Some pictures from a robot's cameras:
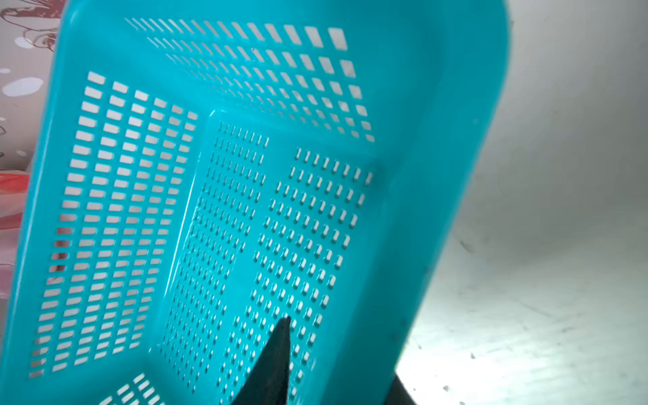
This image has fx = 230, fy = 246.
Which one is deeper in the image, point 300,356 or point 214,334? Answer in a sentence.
The more distant is point 214,334.

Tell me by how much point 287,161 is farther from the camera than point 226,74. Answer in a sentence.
Point 287,161 is farther by 4.0 cm.

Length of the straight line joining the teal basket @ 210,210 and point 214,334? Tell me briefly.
About 10.8 cm.

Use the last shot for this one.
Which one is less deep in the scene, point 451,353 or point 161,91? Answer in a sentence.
That's point 451,353.

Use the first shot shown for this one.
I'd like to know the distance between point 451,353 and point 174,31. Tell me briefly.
Looks like 23.5 cm.

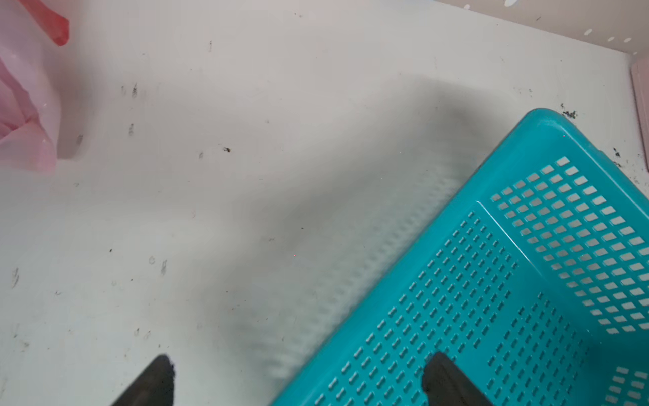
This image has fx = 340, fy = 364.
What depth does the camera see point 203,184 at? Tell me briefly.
29.2 cm.

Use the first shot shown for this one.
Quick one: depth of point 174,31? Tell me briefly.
12.6 cm.

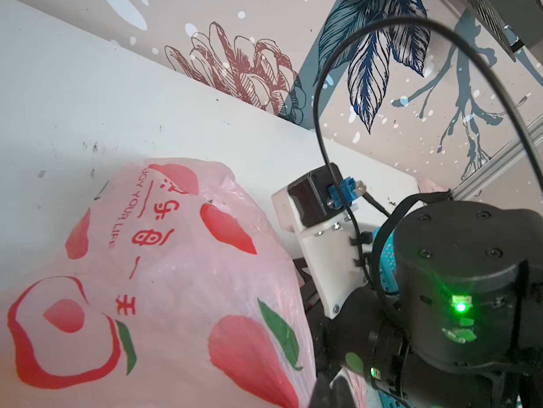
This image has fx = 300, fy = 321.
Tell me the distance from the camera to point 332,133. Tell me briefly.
Somewhere near 69.4 cm.

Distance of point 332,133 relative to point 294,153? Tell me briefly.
16.6 cm

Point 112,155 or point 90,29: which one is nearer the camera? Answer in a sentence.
That's point 112,155.

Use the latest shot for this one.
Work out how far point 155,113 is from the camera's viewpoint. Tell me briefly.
Maybe 46.8 cm.

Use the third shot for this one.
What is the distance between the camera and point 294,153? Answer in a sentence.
The camera is 57.6 cm from point 294,153.

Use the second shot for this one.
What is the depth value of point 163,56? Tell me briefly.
Roughly 31.4 cm.

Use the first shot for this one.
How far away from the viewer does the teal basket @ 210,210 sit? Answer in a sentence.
The depth is 22.7 cm.

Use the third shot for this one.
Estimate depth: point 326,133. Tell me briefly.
Roughly 69.1 cm from the viewpoint.

